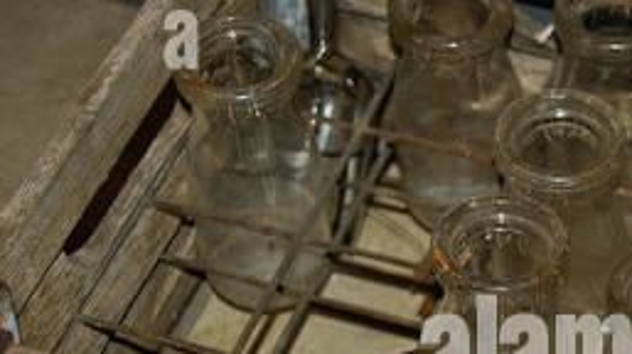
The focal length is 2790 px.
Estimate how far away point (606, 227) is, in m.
1.050
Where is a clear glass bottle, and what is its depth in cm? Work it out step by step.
Pixel: (252, 161)
Edge pixels: (239, 18), (269, 310)
Apparent size = √((269 - 239)² + (310 - 18)²) = 294 px
Physical size ≈ 11.5 cm
Depth = focal length · physical size / apparent size = 2790 · 11.5 / 294 = 109.1 cm
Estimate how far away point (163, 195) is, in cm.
109.0
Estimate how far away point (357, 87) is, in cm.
115.9
